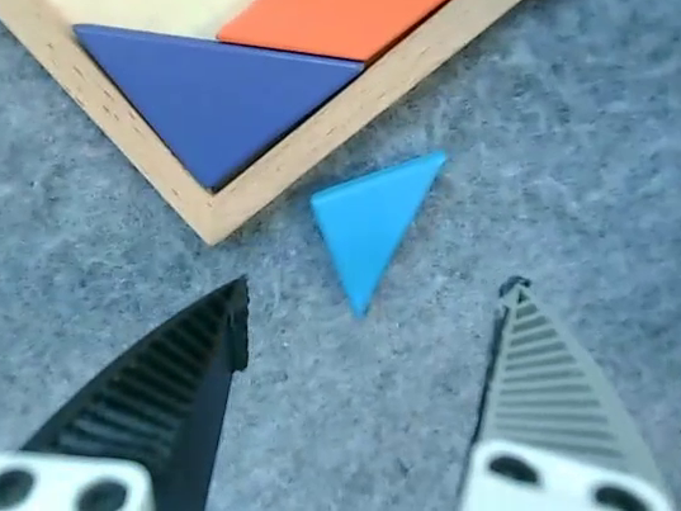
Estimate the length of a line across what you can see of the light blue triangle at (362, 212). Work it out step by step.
Actual size ≈ 2.3 cm
Edges: (321, 191), (403, 234)
Size in the image = √((403 − 321)² + (234 − 191)²) = 93 px
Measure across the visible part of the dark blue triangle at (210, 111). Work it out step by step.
Actual size ≈ 3.3 cm
Edges: (200, 184), (220, 42)
Size in the image = √((220 − 200)² + (184 − 42)²) = 143 px
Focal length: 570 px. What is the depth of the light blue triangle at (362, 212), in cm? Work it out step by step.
Distance from the camera = focal length × actual size ÷ size in the image = 570 × 2.3 ÷ 93 = 14.1 cm
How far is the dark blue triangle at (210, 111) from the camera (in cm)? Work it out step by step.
Distance from the camera = focal length × actual size ÷ size in the image = 570 × 3.3 ÷ 143 = 13.2 cm
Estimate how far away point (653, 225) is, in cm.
14.5
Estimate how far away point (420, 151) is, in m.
0.144
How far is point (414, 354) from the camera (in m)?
0.159
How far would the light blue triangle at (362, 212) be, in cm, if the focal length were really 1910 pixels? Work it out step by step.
Distance from the camera = focal length × actual size ÷ size in the image = 1910 × 2.3 ÷ 93 = 47.2 cm
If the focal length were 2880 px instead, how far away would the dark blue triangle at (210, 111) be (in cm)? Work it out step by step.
Distance from the camera = focal length × actual size ÷ size in the image = 2880 × 3.3 ÷ 143 = 66.5 cm
